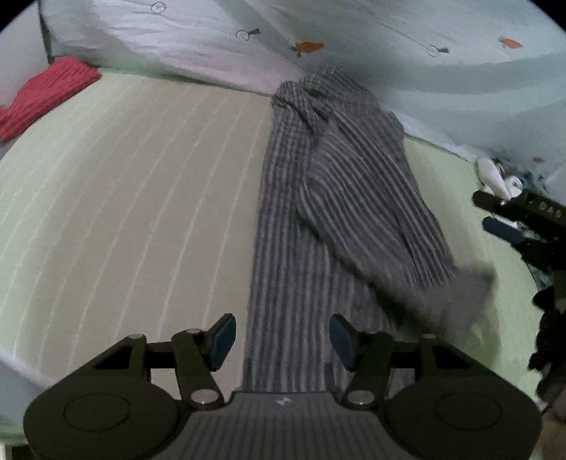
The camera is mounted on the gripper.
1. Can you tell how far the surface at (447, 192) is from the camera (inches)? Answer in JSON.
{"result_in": 17.5}
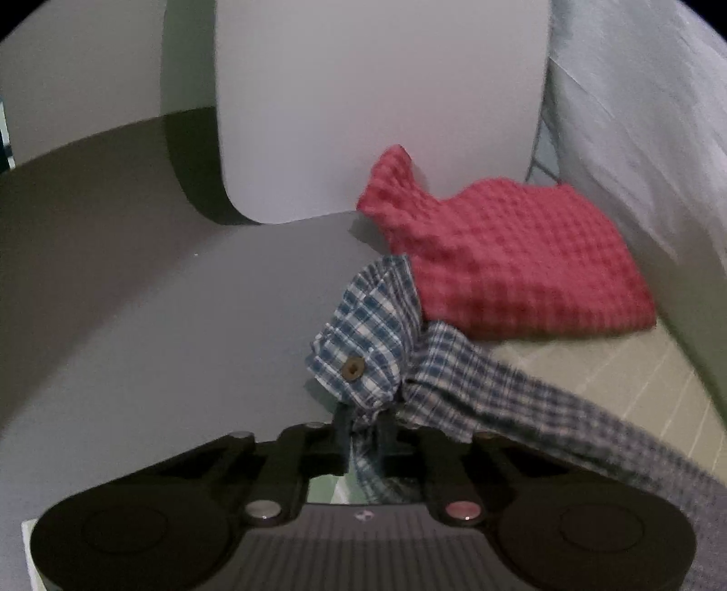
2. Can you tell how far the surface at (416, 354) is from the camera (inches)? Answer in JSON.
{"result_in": 6.5}
